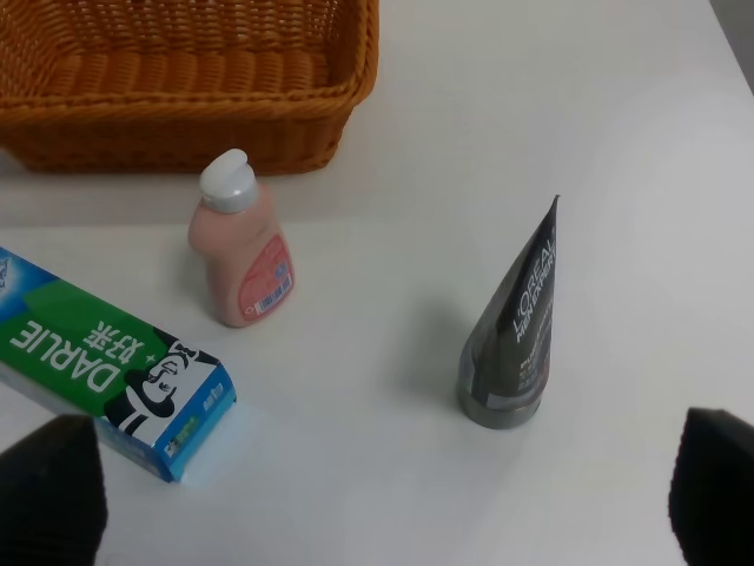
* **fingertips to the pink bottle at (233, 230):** 27.5 centimetres
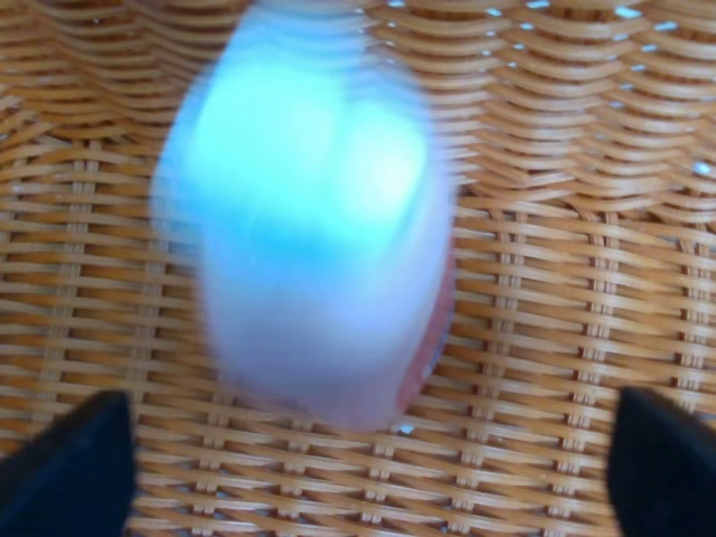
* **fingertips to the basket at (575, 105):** 7.9 centimetres
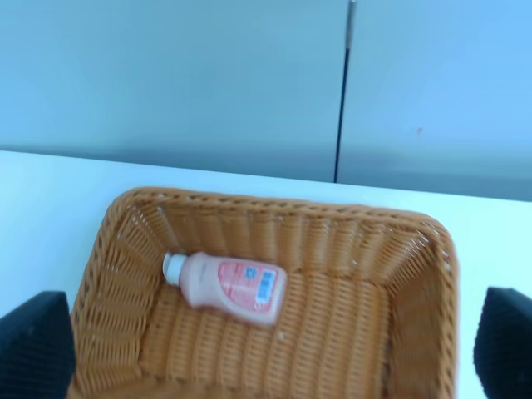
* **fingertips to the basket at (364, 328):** 35.0 centimetres
